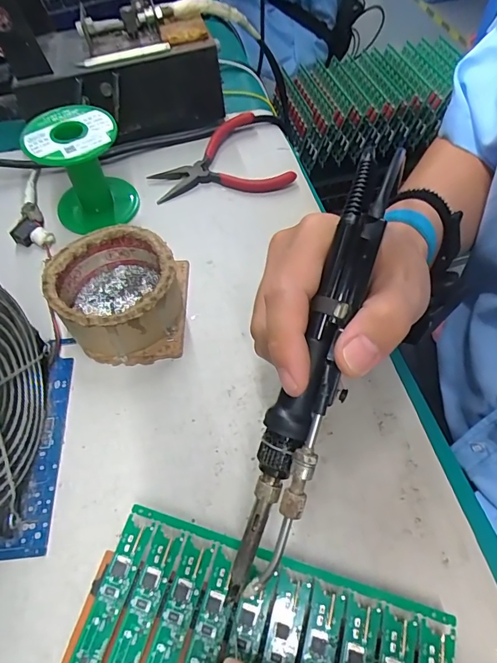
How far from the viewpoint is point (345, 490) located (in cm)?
23.9

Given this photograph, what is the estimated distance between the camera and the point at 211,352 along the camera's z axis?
0.954 feet

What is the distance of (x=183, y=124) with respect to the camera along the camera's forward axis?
408mm

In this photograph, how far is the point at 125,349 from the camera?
0.924 feet

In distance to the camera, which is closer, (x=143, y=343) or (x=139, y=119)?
(x=143, y=343)

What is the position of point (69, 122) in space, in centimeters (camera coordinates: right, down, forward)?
(-13.6, -15.7, 31.3)

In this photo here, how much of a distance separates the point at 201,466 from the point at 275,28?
3.092 ft

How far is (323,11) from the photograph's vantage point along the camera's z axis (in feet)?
3.009

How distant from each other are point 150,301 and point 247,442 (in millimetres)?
106

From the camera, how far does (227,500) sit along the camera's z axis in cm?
23.9

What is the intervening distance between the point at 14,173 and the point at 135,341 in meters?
0.233

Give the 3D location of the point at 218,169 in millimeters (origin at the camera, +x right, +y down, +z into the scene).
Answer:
(-27, -147, 375)

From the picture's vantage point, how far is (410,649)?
189 millimetres

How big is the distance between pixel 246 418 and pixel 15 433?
132mm

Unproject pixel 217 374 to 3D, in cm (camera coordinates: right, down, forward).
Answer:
(-2.1, 2.9, 28.0)

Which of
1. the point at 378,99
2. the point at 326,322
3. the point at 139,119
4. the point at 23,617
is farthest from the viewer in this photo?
the point at 378,99

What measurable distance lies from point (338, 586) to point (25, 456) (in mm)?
182

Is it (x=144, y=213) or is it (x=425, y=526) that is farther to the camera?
(x=144, y=213)

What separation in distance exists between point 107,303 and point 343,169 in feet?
2.055

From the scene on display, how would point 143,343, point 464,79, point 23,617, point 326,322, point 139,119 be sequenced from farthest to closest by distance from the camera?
point 139,119 > point 464,79 > point 143,343 > point 23,617 > point 326,322

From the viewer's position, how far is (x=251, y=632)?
0.638 feet

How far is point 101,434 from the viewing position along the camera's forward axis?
0.261 meters

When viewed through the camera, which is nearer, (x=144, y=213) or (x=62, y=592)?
(x=62, y=592)
